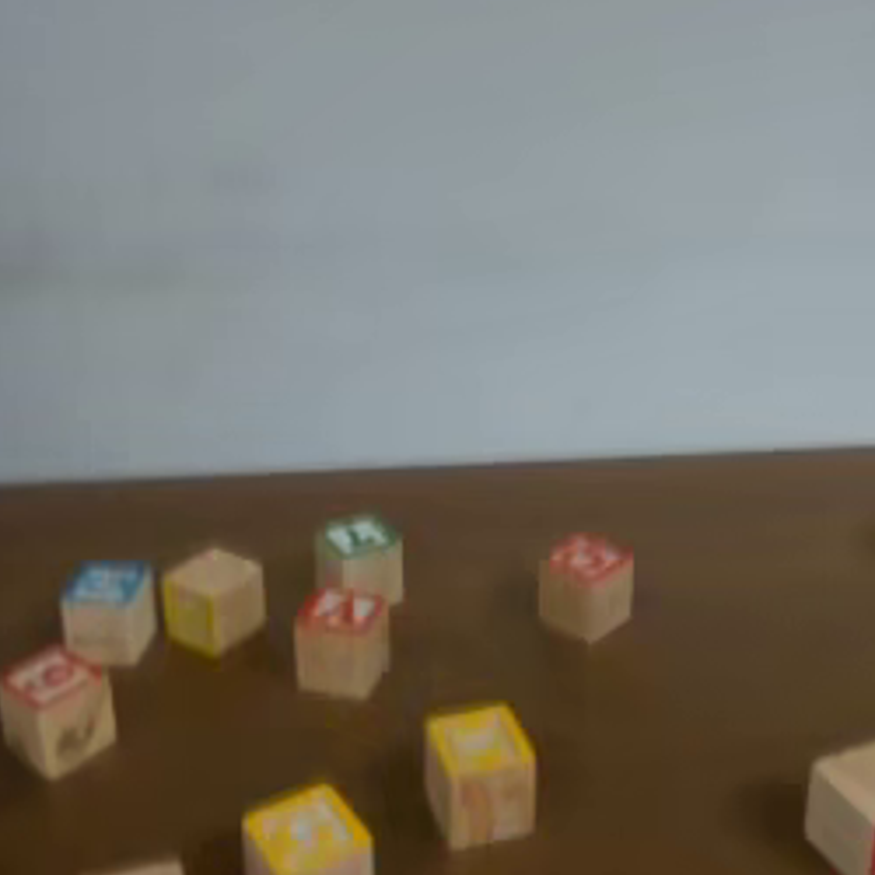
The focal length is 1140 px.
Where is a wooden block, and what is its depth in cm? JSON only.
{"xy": [481, 764], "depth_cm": 37.4}
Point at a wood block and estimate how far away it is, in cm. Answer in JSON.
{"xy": [215, 582], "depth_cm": 48.3}
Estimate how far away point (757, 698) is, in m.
0.45
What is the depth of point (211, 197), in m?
0.60
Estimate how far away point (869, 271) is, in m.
0.64
